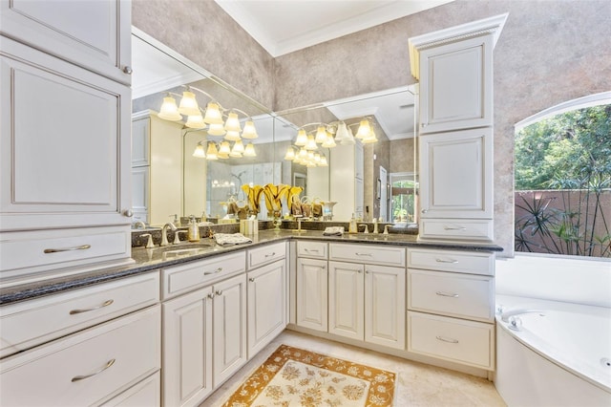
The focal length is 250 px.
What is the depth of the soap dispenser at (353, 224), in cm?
258.2
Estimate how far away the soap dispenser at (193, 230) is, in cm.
197.1
